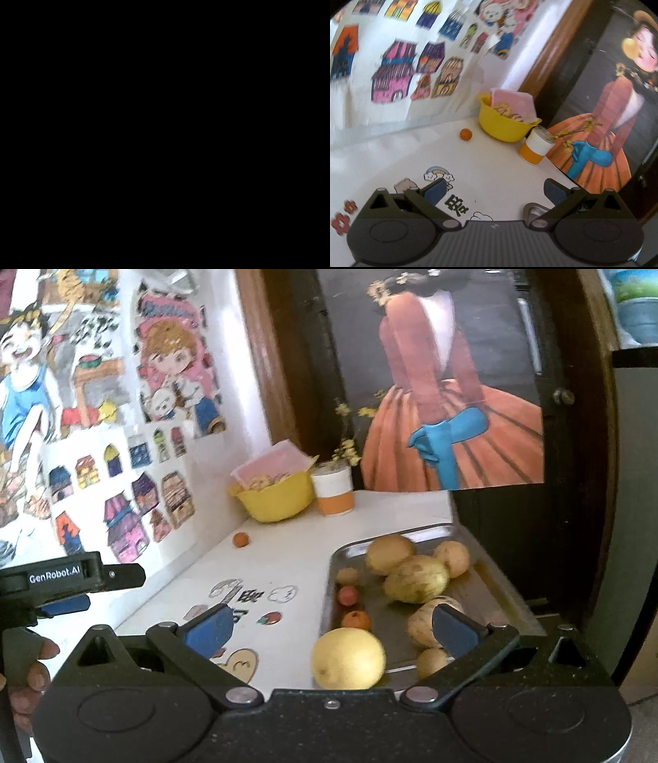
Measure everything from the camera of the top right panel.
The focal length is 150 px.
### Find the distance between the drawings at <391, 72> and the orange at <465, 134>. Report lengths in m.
about 0.242m

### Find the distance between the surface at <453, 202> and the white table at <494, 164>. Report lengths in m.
about 0.164m

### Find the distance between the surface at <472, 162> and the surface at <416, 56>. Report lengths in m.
about 0.245m

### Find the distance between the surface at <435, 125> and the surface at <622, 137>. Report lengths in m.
about 0.841m

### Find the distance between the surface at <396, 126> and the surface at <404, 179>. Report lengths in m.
about 0.128m

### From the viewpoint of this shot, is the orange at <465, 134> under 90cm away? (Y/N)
Y

